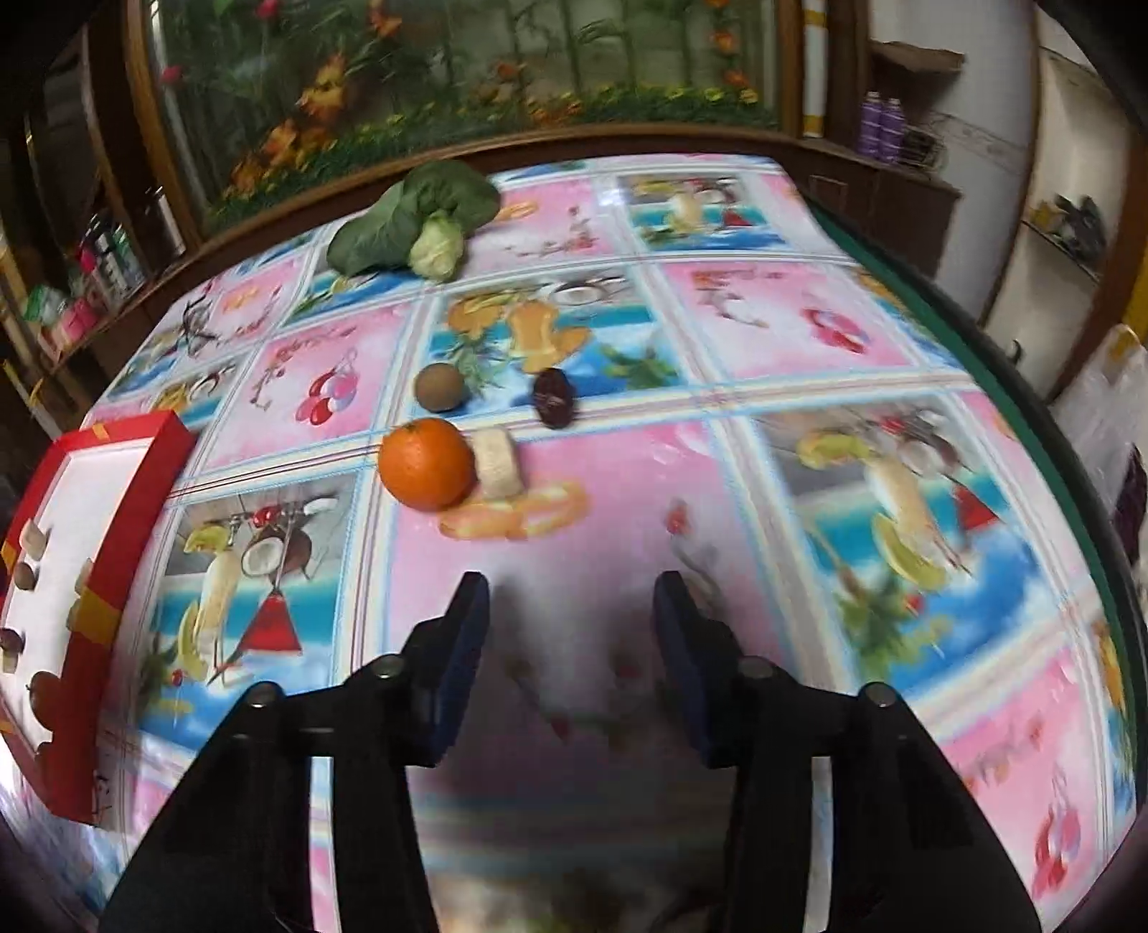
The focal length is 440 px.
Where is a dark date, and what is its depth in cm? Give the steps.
Pixel: (553, 399)
Edges: (553, 367), (553, 429)
Size in the image = 429 - 367 = 62 px
True size ≈ 2.4 cm
Depth = focal length * true size / size in the image = 440 * 2.4 / 62 = 17.0 cm
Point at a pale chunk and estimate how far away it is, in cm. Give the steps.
Pixel: (499, 460)
Edges: (489, 429), (502, 499)
Size in the image = sqrt((502 - 489)^2 + (499 - 429)^2) = 71 px
True size ≈ 2.3 cm
Depth = focal length * true size / size in the image = 440 * 2.3 / 71 = 14.3 cm
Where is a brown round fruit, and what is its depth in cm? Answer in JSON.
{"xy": [442, 388], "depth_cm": 17.2}
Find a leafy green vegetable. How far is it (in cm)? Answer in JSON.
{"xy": [410, 223], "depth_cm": 24.1}
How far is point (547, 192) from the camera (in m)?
0.317
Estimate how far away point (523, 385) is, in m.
0.188
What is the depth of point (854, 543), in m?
0.126
